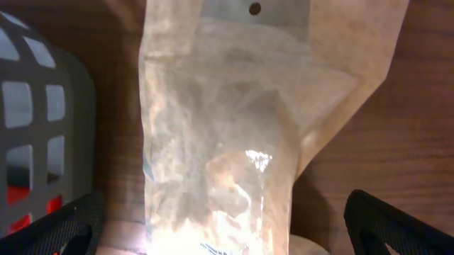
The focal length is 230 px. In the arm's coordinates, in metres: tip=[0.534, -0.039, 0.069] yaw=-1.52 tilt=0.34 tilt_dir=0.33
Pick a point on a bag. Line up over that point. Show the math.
Bag: at (260, 73)
Going straight down, the gripper lands at: (231, 181)
Offset right in the picture: about 0.016 m
Offset up in the picture: about 0.062 m
Picture right, in the arm's axes = (cos(yaw), sin(yaw)) = (cos(-1.52), sin(-1.52)) = (0.051, -0.999)
Picture up, in the arm's axes = (-sin(yaw), cos(yaw)) = (0.999, 0.051)
Move = offset right * picture right + offset up * picture up = 0.016 * (0.051, -0.999) + 0.062 * (0.999, 0.051) = (0.063, -0.013) m
Target = tip + move = (0.534, -0.039) + (0.063, -0.013) = (0.597, -0.052) m
Distance to move = sqrt(0.063^2 + (-0.013)^2) = 0.064 m
Already lined up (within 0.02 m)? 0.064 >= 0.02, so no
